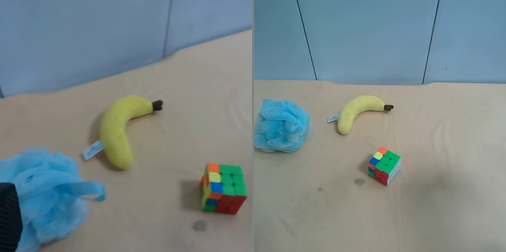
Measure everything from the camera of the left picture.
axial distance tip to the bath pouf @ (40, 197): 238 millimeters
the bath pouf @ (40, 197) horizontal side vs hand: Left
